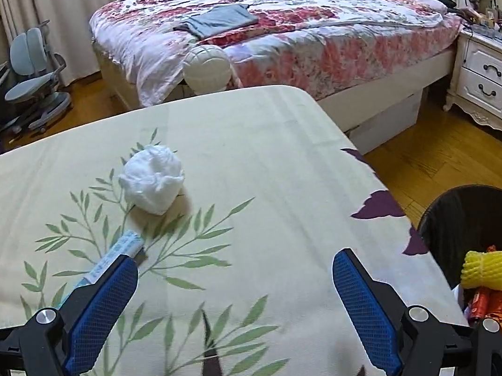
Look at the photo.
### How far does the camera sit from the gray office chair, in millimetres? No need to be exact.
1765 mm

